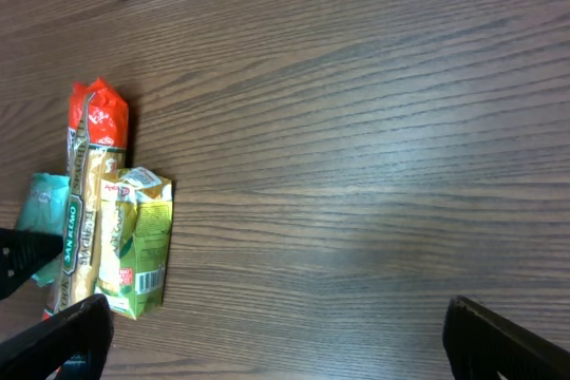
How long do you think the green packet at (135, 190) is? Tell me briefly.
Measured end to end, the green packet at (135, 190) is approximately 136 millimetres.
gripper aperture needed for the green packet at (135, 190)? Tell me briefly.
For the green packet at (135, 190), the width is 60 millimetres.
